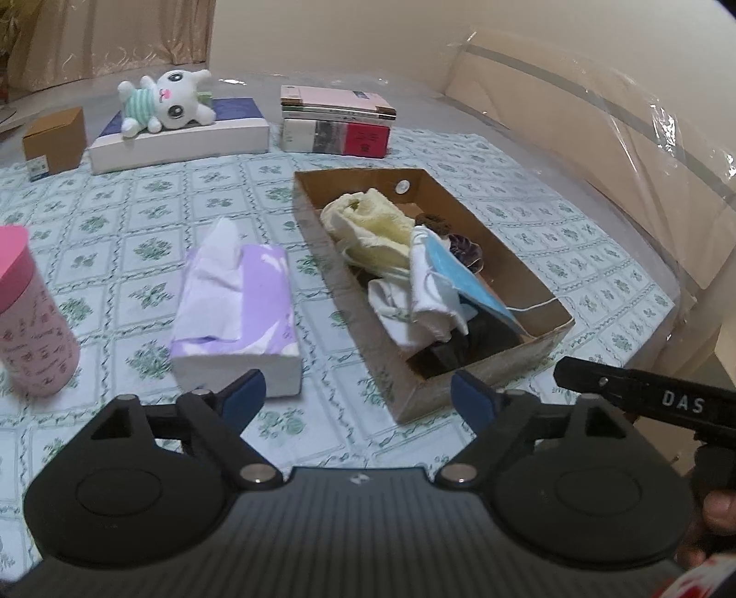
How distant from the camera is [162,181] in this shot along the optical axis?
1.589ft

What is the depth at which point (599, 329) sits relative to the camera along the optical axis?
43.2 cm

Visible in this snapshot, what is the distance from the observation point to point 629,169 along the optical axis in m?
0.868

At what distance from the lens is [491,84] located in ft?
4.391

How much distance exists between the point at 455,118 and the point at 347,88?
0.446 meters

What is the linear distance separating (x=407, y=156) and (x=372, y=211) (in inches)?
17.01

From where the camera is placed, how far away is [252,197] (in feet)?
1.597

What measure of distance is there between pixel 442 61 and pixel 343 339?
1745mm

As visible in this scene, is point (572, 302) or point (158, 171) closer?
point (572, 302)

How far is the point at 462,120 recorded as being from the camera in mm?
1200

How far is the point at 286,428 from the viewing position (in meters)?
0.252

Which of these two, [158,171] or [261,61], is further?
[261,61]

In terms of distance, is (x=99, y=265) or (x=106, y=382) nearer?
(x=106, y=382)

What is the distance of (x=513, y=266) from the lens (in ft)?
1.257

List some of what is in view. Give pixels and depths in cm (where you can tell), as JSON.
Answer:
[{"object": "purple tissue pack", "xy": [239, 313], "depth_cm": 24.0}, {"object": "brown cardboard box", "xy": [414, 396], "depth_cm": 24.5}, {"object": "white plush bunny", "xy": [170, 99], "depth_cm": 47.1}, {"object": "yellow cloth", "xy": [373, 226]}, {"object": "blue face mask", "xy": [465, 281]}, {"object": "small brown carton", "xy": [55, 138]}]

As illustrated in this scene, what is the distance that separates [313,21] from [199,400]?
1567 mm

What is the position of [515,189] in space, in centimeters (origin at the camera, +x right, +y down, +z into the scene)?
(38.3, -24.8, 75.4)

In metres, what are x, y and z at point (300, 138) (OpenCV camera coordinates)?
(-0.116, -0.303, 0.629)
